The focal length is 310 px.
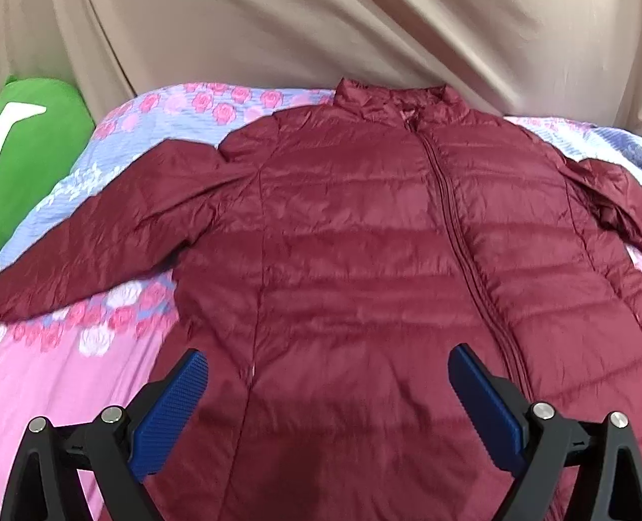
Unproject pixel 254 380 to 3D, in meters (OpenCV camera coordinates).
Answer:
(-0.041, 0.073, 0.174)

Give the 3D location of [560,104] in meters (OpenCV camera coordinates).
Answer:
(0.441, -0.291, 0.382)

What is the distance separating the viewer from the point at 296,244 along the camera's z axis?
0.873 feet

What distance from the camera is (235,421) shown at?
155 millimetres

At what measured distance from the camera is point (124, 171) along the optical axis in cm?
32.5

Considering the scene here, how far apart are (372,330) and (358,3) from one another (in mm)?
403

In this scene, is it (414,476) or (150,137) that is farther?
(150,137)

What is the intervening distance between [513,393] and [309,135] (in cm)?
35.3

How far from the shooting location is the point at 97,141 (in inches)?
13.98

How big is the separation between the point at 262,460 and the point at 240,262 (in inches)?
6.12

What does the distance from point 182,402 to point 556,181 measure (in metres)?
0.431

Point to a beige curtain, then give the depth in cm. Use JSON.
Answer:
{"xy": [327, 8], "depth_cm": 30.9}

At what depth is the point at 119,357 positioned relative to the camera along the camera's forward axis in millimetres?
199

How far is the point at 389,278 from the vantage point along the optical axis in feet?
0.767

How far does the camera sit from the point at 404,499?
0.120 meters

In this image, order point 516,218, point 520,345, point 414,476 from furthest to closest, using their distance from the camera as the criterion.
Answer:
point 516,218
point 520,345
point 414,476

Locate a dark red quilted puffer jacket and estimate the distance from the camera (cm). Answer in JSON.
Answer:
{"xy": [377, 254], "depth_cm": 25.4}

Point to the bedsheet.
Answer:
(25, 384)

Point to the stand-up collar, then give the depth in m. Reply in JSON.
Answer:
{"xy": [396, 96], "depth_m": 0.406}

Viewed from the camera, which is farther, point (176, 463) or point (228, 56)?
point (228, 56)

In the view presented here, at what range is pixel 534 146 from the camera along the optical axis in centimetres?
33.0
